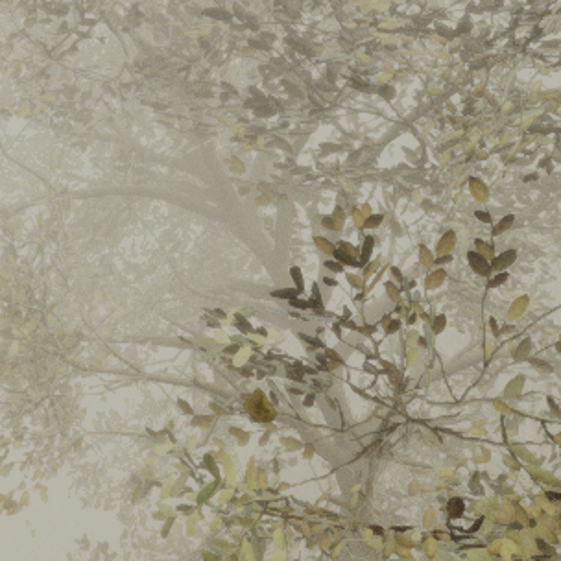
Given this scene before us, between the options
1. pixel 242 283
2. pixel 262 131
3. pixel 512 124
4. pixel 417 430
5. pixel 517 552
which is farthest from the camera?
pixel 242 283

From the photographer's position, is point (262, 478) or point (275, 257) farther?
point (275, 257)

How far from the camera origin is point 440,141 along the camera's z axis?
416cm

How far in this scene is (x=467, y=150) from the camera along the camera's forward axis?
378cm

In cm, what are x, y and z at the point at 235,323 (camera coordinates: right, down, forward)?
(-33, 26, 391)

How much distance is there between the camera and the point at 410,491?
12.3ft

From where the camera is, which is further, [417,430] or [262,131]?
[262,131]

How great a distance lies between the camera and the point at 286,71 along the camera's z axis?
5.90 meters

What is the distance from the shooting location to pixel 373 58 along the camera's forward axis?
6.95m

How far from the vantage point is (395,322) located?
3901 millimetres

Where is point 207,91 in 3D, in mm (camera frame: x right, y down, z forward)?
(-748, -1920, 5713)

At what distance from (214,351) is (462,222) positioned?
20.0 feet

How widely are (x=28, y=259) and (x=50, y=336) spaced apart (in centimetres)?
125

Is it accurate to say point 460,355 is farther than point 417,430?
Yes

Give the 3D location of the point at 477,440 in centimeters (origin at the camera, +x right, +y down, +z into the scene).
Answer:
(102, 84, 368)

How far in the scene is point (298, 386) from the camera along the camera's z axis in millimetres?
4662

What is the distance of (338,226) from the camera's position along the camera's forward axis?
12.2 feet

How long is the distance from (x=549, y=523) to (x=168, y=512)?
2527 millimetres

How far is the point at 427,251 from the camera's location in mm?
3619

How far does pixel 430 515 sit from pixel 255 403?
9.51ft

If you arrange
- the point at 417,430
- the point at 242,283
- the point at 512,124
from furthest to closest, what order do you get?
the point at 242,283 → the point at 512,124 → the point at 417,430

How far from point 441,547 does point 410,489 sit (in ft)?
2.19

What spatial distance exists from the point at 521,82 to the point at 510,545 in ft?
10.7
